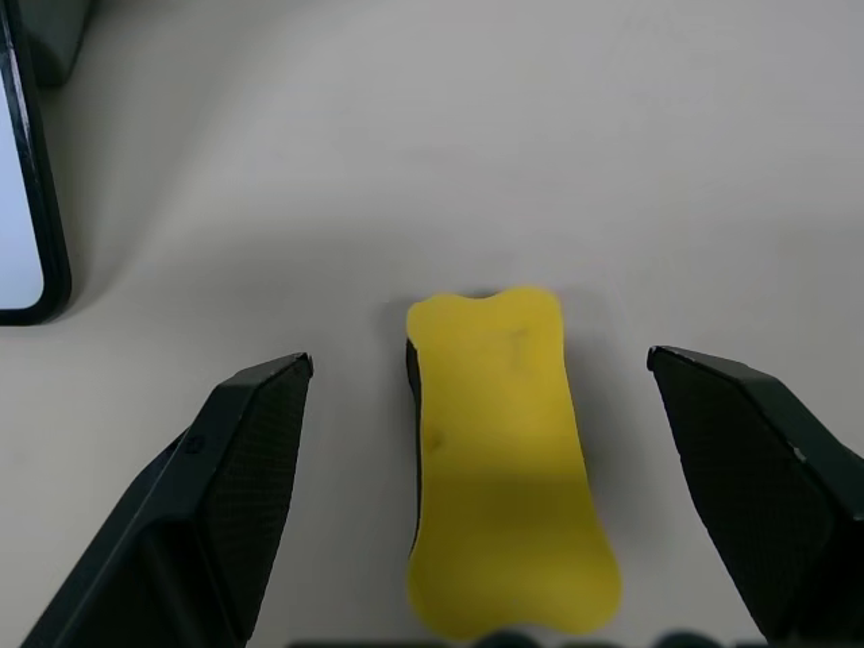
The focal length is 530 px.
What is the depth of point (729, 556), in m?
0.078
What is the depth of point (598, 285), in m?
0.147
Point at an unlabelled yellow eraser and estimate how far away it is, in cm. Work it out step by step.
Location: (506, 461)
Endpoints: (493, 294), (517, 623)
Size in pixels = √((517 − 493)² + (623 − 294)²) = 330 px
Real size ≈ 6.9 cm
Distance from the camera = focal length × real size ÷ size in pixels = 530 × 6.9 ÷ 330 = 11.1 cm
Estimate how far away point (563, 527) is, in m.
0.104
